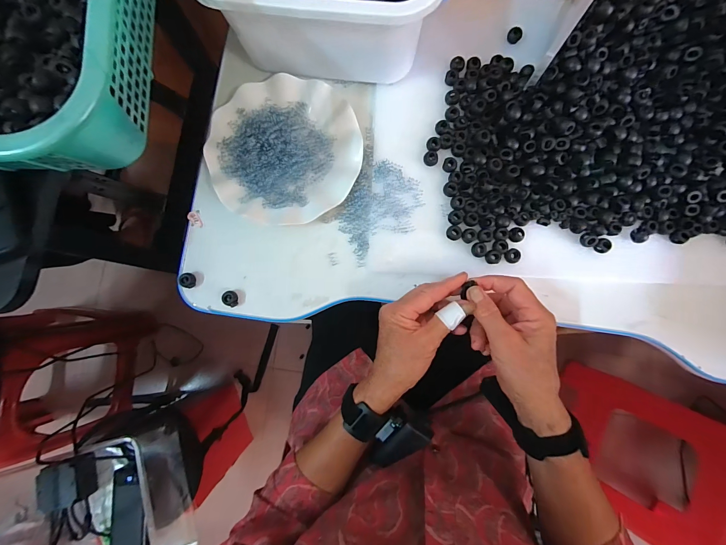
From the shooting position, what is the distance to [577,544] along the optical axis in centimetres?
29.7

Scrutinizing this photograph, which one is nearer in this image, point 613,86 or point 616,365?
point 613,86

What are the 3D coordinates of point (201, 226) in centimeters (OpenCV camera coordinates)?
(-20.2, -5.7, 39.4)

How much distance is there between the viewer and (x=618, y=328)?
0.386 meters

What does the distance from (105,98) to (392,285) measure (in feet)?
1.002

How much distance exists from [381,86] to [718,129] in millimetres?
387

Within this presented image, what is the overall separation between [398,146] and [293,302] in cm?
23.3

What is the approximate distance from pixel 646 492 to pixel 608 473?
111 mm

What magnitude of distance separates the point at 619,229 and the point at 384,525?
16.42 inches

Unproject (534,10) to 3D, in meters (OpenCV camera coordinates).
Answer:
(0.227, -0.345, 0.415)

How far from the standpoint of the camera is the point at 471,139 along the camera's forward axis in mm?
385

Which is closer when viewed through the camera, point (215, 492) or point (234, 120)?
point (234, 120)

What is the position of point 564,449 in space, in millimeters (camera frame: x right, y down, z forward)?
(186, 164, 290)

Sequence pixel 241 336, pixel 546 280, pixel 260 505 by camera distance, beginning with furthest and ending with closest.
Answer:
pixel 241 336 → pixel 546 280 → pixel 260 505

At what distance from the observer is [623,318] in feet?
1.270

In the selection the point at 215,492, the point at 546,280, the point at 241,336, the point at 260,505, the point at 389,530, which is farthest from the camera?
the point at 241,336

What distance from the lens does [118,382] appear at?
87.2 centimetres

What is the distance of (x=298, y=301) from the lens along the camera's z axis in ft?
1.260

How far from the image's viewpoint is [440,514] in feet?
0.965

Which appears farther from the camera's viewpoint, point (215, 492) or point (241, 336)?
point (241, 336)

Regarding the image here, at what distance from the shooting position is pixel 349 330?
1.813 feet

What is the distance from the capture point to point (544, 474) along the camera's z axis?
1.026ft

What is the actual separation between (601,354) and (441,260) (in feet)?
3.458
